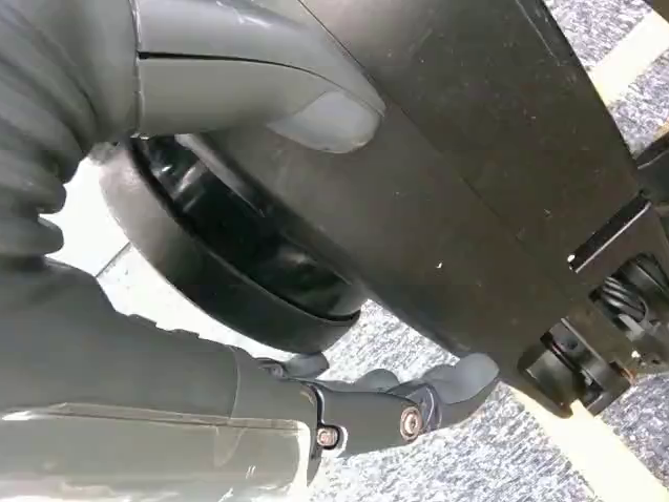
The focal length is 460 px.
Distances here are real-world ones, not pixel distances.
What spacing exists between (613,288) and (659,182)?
7.77 inches

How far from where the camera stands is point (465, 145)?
0.107 m

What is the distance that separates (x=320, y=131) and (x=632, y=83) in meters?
0.500

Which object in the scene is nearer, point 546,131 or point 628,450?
point 546,131

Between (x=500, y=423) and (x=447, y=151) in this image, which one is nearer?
(x=447, y=151)

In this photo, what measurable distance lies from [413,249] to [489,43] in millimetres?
51

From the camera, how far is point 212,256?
11.3 cm

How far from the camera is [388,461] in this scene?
472 mm

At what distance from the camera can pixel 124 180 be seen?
0.118 metres

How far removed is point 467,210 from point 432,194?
1.1 cm

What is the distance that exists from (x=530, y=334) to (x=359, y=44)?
10.0 cm

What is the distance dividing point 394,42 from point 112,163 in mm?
77

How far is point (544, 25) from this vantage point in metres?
0.098

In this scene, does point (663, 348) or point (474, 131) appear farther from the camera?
point (663, 348)

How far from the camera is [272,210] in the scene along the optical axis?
108mm

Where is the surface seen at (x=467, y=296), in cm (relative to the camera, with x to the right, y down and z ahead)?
(3.8, 1.3, 12.6)

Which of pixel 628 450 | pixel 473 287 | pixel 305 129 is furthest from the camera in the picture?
pixel 628 450

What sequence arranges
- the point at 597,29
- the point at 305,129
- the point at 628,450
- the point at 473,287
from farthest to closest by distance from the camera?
the point at 597,29 → the point at 628,450 → the point at 473,287 → the point at 305,129

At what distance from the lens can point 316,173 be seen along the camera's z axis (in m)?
0.104

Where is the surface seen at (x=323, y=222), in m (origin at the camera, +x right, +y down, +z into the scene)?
(-0.002, -0.007, 0.109)

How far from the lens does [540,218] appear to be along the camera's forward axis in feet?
0.393

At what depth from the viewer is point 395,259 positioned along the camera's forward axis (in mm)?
116

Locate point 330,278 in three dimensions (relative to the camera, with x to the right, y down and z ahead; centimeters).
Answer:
(-0.1, 0.8, 12.5)
